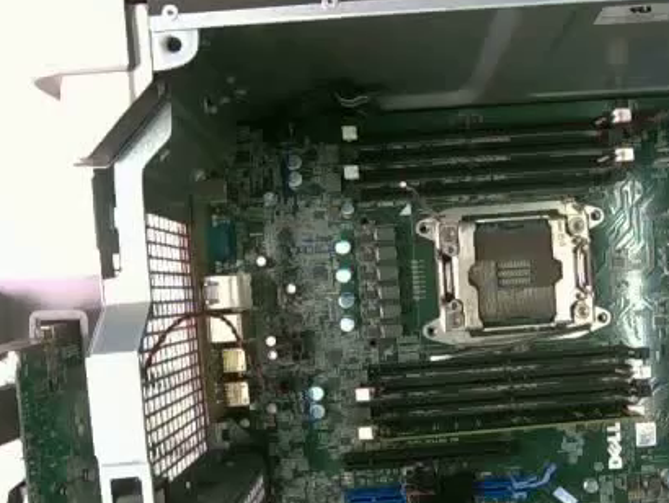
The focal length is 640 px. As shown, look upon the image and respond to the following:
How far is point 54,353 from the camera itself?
0.321m

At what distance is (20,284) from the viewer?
0.385 metres

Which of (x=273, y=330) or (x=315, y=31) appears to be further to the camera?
(x=273, y=330)

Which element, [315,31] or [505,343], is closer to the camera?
[315,31]

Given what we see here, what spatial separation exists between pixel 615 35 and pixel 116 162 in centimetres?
19.9

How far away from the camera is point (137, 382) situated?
8.08 inches

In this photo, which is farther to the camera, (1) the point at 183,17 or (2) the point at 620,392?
(2) the point at 620,392

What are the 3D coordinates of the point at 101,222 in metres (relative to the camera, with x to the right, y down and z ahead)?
(-0.077, -0.009, 0.226)

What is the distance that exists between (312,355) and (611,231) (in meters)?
0.176

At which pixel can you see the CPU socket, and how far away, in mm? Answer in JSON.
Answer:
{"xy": [511, 271], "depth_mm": 339}

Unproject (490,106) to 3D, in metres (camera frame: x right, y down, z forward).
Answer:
(0.084, -0.078, 0.347)

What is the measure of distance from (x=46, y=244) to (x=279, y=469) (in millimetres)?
186

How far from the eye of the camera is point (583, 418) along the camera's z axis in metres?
0.330

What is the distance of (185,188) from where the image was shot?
29.1 centimetres

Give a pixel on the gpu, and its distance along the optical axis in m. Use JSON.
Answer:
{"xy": [57, 462], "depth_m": 0.318}

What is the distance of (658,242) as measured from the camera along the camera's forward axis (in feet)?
1.102

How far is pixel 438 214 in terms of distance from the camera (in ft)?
1.131

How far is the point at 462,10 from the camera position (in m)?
0.204

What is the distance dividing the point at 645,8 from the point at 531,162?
118 mm
